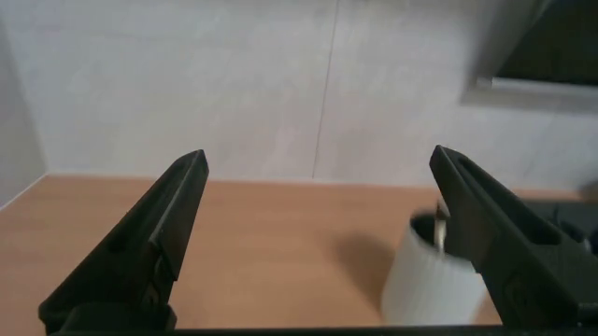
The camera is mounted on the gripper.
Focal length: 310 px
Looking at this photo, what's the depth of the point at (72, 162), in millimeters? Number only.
883

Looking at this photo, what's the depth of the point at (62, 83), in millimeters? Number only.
775

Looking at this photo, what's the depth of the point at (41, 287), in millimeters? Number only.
515

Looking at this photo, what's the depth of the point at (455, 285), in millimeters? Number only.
460

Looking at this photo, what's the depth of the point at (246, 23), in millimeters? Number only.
763

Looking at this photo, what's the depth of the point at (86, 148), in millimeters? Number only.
869

